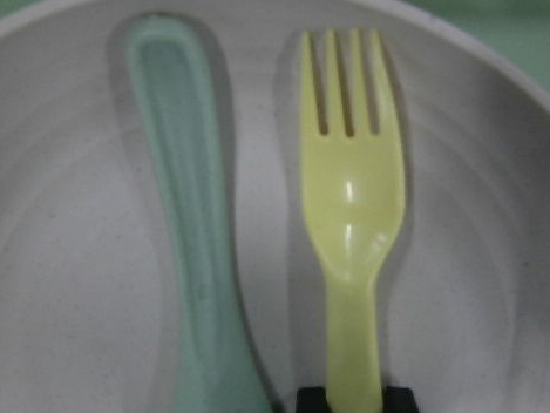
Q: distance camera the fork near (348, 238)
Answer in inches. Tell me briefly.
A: The depth is 5.2 in.
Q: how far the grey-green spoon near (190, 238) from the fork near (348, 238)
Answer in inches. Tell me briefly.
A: About 1.6 in, straight-line.
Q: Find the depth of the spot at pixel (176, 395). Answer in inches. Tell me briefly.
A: Somewhere near 6.0 in.
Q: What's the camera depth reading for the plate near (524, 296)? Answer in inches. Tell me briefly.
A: Roughly 5.5 in.
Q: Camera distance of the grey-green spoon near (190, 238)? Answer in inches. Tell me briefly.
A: It's 5.4 in away.
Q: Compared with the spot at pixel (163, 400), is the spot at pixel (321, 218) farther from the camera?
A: no
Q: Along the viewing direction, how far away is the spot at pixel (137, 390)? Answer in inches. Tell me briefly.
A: I'd say 6.0 in.
